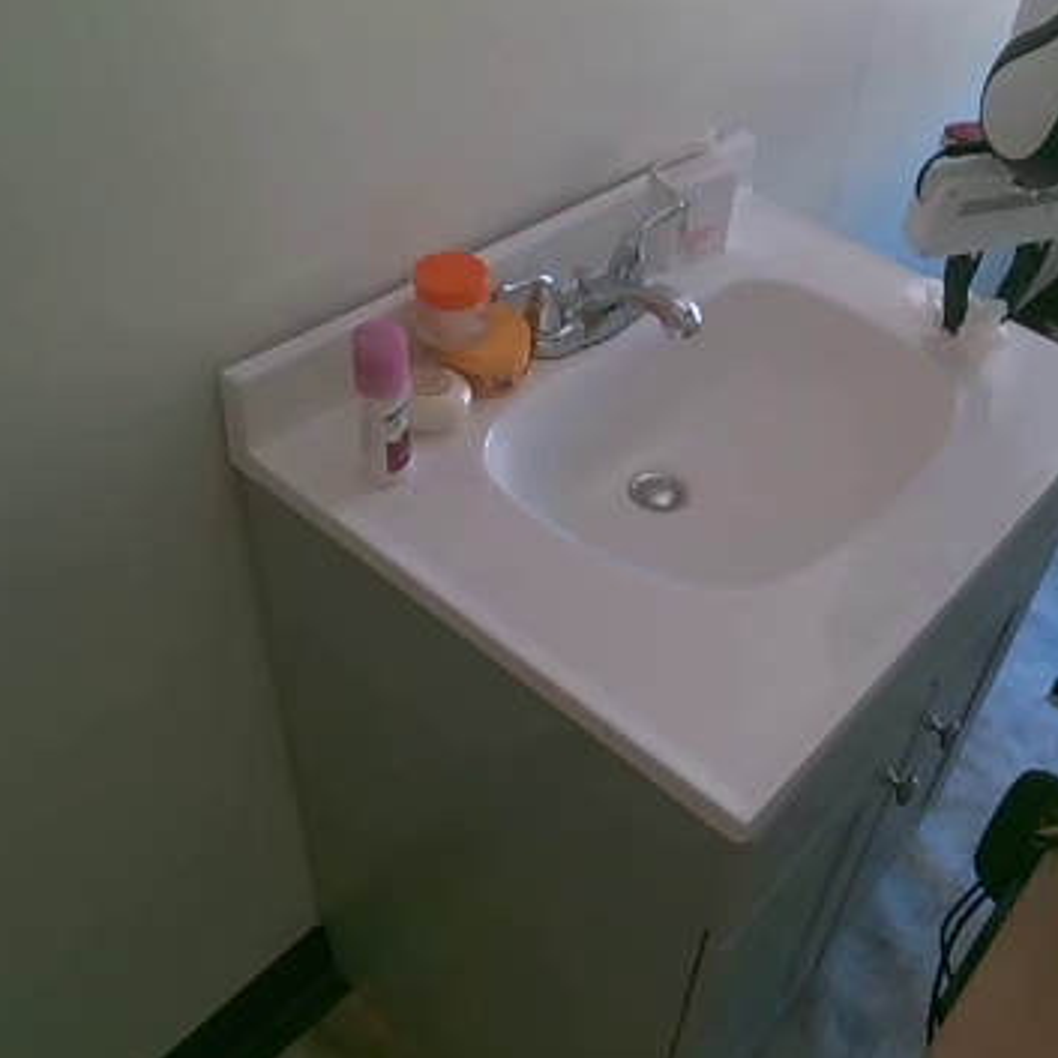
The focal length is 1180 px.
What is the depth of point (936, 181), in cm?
93.7
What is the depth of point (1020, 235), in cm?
100.0
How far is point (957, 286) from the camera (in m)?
1.025
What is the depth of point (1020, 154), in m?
0.796
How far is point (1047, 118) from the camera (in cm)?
77.1
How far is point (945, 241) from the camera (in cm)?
97.0
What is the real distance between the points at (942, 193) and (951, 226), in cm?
3.6
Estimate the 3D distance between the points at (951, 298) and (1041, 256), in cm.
8.7
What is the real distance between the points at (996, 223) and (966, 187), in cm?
5.8
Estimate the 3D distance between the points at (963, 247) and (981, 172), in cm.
6.7
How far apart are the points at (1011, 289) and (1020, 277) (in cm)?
1.8
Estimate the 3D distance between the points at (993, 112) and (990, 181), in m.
0.145
